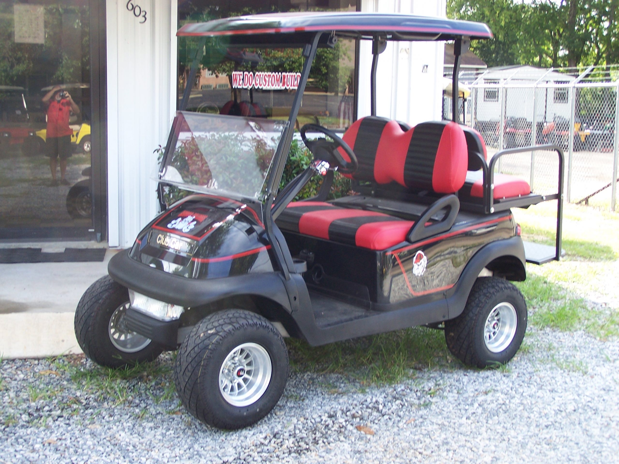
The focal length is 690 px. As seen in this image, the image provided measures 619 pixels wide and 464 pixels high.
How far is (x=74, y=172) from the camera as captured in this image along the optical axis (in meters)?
6.39

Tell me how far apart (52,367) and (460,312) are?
2396 mm

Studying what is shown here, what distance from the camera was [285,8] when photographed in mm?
6500

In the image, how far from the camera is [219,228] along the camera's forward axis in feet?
11.0

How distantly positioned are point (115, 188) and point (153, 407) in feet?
10.0

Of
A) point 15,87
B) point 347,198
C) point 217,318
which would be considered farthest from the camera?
point 15,87

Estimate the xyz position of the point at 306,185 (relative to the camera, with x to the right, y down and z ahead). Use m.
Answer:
(-0.02, -0.41, 6.21)

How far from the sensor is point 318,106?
6.63 metres

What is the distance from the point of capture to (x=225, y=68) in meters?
4.62

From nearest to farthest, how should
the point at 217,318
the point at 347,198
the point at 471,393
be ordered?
1. the point at 217,318
2. the point at 471,393
3. the point at 347,198

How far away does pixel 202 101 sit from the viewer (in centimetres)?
566

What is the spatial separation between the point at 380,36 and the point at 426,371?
216 centimetres

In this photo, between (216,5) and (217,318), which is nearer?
(217,318)

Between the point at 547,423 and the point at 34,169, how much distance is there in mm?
4928

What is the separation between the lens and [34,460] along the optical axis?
9.96ft

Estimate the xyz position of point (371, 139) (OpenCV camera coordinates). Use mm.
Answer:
(408, -606, 4551)

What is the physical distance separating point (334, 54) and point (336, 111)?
553 millimetres

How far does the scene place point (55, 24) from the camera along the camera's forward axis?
20.0 ft

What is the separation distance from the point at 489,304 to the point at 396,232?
786mm

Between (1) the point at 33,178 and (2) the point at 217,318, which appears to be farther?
(1) the point at 33,178

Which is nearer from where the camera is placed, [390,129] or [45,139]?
[390,129]

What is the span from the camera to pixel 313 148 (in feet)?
12.2

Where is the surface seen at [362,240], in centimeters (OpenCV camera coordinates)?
(28, 5, 373)
